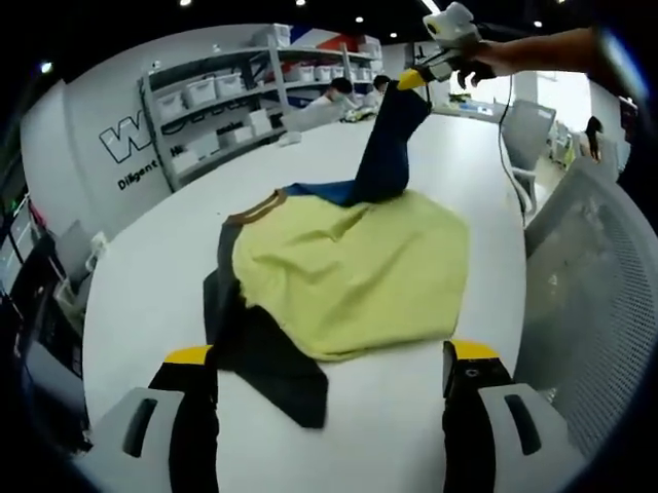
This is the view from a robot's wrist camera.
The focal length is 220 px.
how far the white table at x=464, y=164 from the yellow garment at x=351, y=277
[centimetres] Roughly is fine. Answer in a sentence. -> The real-world distance between the white table at x=464, y=164 and the yellow garment at x=351, y=277 is approximately 49 cm.
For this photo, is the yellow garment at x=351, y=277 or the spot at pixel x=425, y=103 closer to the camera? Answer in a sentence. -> Between the spot at pixel x=425, y=103 and the yellow garment at x=351, y=277, the nearer to the camera turns out to be the yellow garment at x=351, y=277.
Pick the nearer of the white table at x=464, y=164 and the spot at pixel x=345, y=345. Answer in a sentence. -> Between the spot at pixel x=345, y=345 and the white table at x=464, y=164, the nearer to the camera turns out to be the spot at pixel x=345, y=345.
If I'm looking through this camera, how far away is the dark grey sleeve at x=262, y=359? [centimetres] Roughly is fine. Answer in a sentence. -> In camera coordinates, the dark grey sleeve at x=262, y=359 has a depth of 18 cm.
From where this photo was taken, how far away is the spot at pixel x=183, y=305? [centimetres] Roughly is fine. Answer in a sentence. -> Seen from the camera, the spot at pixel x=183, y=305 lies at a depth of 25 cm.
